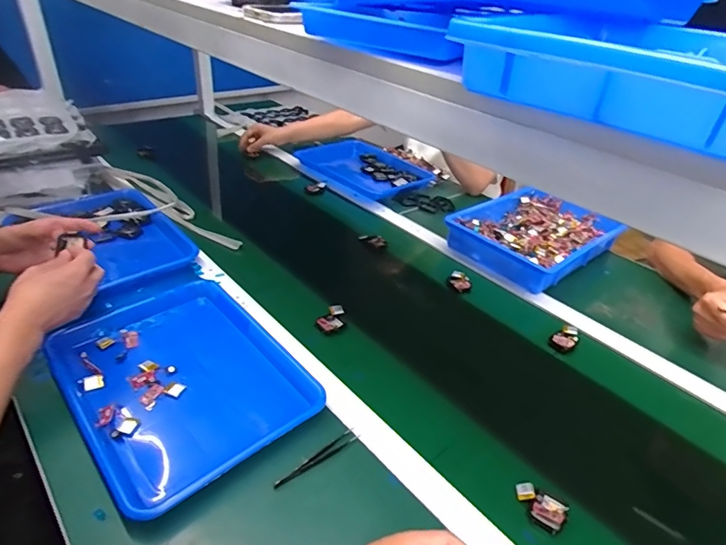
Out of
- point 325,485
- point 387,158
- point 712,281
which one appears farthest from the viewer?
point 387,158

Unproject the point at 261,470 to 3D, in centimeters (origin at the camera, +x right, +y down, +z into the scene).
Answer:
(-11.0, 21.6, 50.0)

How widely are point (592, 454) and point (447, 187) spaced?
696mm

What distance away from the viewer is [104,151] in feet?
3.124

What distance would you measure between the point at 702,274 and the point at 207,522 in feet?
2.873

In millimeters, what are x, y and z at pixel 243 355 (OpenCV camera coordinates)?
(-168, 116, 645)

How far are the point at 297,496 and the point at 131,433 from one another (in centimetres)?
21.0

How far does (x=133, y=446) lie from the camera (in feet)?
1.728

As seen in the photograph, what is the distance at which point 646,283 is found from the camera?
905mm

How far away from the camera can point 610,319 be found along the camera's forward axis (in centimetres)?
79.9

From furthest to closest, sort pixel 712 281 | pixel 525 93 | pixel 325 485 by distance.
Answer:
pixel 712 281, pixel 325 485, pixel 525 93

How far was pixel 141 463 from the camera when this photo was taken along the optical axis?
50.4 centimetres

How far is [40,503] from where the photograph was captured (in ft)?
2.128

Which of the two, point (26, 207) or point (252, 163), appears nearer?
point (26, 207)

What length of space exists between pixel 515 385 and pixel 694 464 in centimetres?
42.9

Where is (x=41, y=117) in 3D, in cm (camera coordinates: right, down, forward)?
(-66.3, -32.0, 94.9)

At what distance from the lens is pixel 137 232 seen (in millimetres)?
883

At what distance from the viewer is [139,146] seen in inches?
49.59

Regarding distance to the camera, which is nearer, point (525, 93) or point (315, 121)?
point (525, 93)

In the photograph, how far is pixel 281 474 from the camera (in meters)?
0.505

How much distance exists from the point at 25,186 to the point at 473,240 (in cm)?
85.1

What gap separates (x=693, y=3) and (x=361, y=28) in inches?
12.95

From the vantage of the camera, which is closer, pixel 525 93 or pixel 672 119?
pixel 672 119
